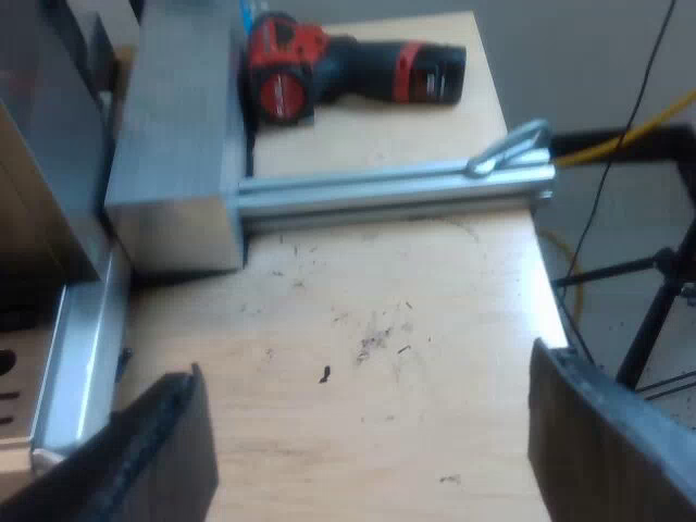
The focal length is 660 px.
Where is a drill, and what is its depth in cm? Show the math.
Pixel: (348, 70)
Endpoints: (243, 65), (461, 89)
Apparent span = √((461 − 243)² + (89 − 65)²) = 219 px
Physical span ≈ 18.7 cm
Depth = focal length × physical span / apparent span = 660 × 18.7 / 219 = 56.4 cm
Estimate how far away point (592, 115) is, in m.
1.467
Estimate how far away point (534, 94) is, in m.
1.406
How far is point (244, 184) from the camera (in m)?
0.499
